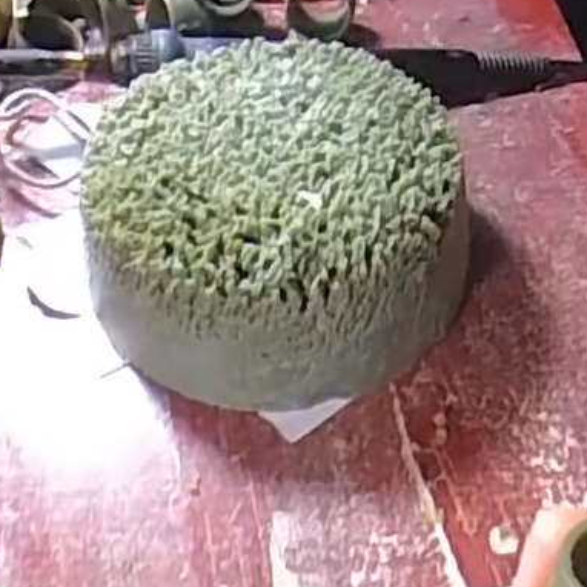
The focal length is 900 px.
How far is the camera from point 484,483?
226mm

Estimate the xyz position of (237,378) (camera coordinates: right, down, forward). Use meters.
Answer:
(-0.014, 0.021, 0.232)

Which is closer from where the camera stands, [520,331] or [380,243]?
[380,243]

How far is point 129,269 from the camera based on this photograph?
224 millimetres

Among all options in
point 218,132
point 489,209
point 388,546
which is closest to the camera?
point 388,546

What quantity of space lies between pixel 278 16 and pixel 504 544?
8.74 inches

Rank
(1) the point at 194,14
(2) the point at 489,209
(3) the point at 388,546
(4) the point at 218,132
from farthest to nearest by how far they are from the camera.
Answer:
(1) the point at 194,14, (2) the point at 489,209, (4) the point at 218,132, (3) the point at 388,546

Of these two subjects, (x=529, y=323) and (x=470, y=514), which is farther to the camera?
(x=529, y=323)

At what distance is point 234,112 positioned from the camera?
0.247m

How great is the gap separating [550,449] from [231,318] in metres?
0.087

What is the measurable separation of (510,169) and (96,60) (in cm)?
14.0

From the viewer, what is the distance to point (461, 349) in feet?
0.822

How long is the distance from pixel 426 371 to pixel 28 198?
0.139 meters

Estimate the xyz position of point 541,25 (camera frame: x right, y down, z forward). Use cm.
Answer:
(9.6, -10.4, 34.4)

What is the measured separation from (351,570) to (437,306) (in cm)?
7.0

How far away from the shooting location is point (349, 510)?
0.731ft

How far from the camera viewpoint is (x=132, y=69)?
289 millimetres

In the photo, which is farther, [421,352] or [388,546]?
[421,352]

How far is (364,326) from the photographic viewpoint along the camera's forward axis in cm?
22.6

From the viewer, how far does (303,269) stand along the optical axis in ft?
0.706

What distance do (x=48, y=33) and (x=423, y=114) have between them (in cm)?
16.4

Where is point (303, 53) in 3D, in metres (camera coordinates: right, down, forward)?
(0.003, -0.073, 0.268)

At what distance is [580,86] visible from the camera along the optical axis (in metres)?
0.318
